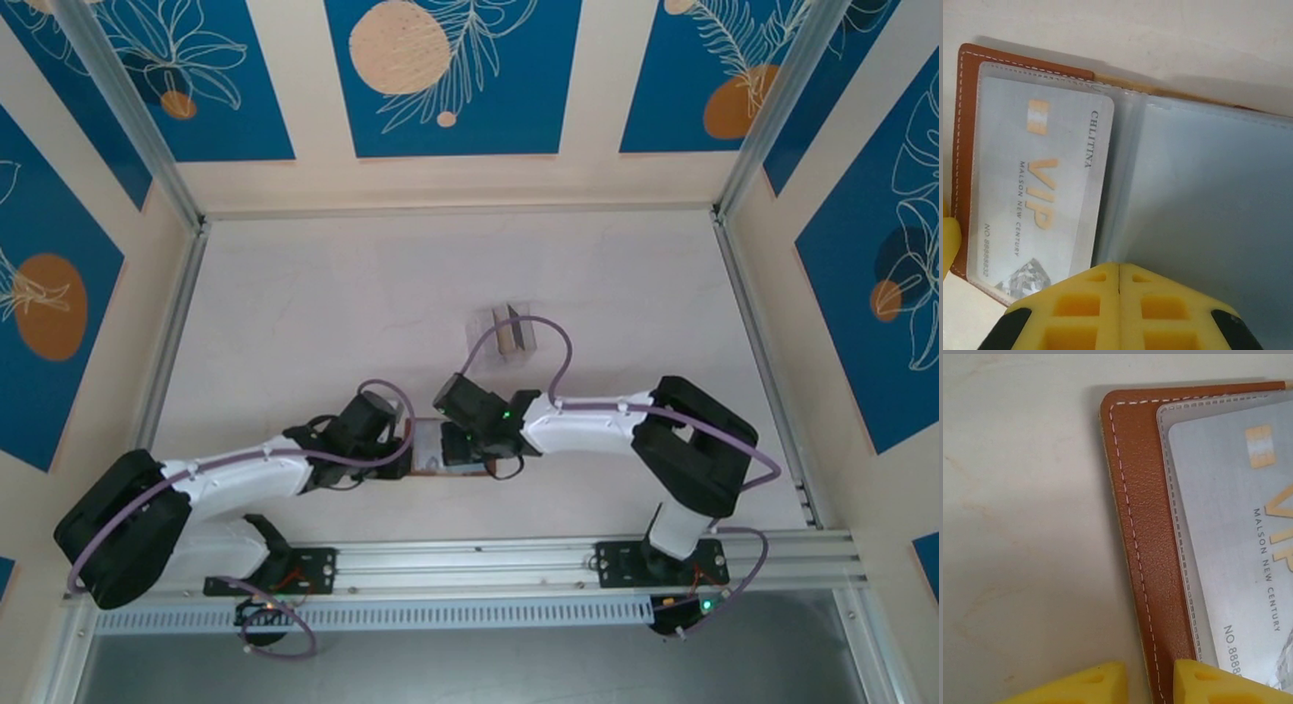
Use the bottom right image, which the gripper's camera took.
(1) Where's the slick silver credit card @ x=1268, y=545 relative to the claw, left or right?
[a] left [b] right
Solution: b
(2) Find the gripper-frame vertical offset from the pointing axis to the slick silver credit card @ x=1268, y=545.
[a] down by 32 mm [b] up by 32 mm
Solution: b
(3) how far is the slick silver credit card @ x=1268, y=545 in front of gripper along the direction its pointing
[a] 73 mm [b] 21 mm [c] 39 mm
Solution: b
